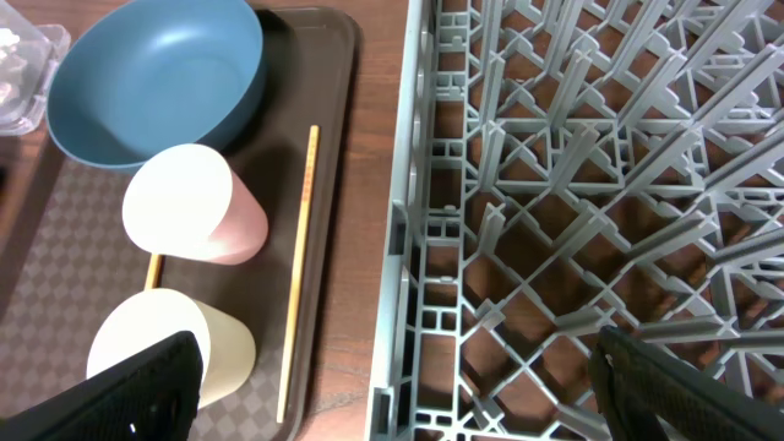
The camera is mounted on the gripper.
Relative to my fingertips, how far to the side is the brown serving tray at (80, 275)? (in meters)
left: 0.272m
How far does the TCP still need to travel forward to reach the level of the brown serving tray? (in meters)
about 0.220m
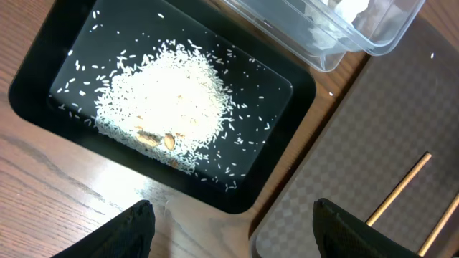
Relative to my fingertips, how far to the side is the black tray at (40, 72)? (in meters)
left: 0.191m
How far does the TCP still need to travel forward to reach the level of the thin wooden chopstick at (413, 172)? (in meters)
about 0.223m
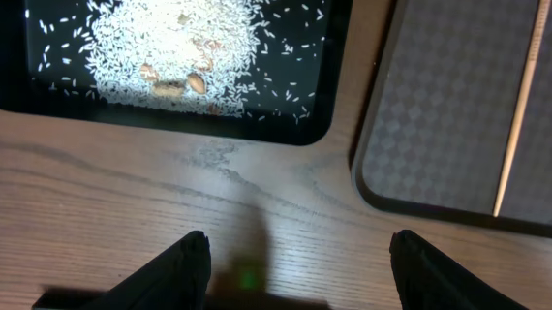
Relative to my fingertips, how far to the side is the black tray at (17, 93)? (in meters)
left: 0.229m
How far does the TCP still need to travel forward to reach the level of the black tray at (17, 93)? (in meters)
about 0.172m
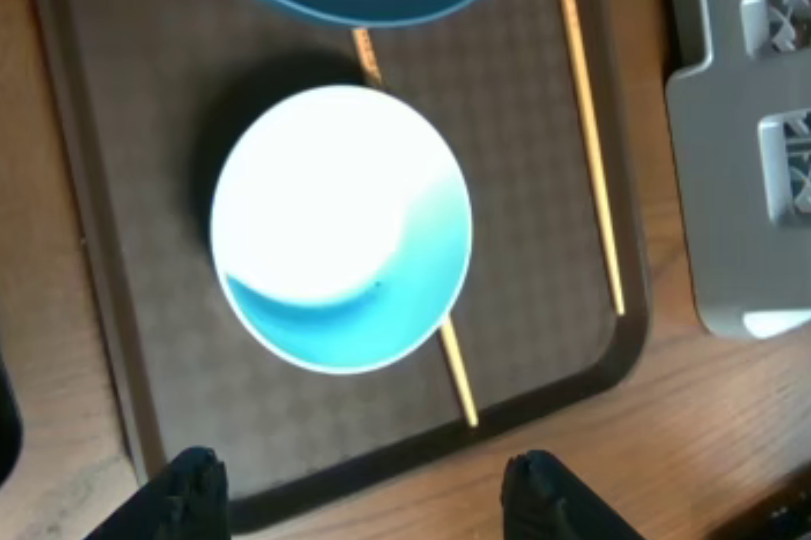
Relative to my fingertips, how far to the side is the thin wooden chopstick at (370, 61)? (in meters)
right: 0.003m
How far does the TCP still need to travel forward to reach the level of the thin wooden chopstick at (370, 61)? (in meters)
about 0.301m
